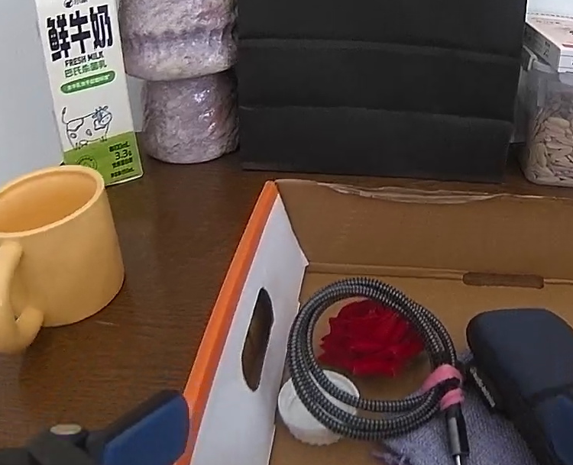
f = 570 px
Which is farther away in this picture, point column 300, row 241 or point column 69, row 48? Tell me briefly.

Point column 69, row 48 is the farther one.

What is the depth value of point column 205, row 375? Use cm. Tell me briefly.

Roughly 23 centimetres.

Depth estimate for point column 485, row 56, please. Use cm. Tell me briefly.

The depth is 46 centimetres.

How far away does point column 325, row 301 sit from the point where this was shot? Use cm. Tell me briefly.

I'd estimate 30 centimetres.

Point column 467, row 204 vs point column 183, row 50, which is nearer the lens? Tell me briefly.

That's point column 467, row 204.

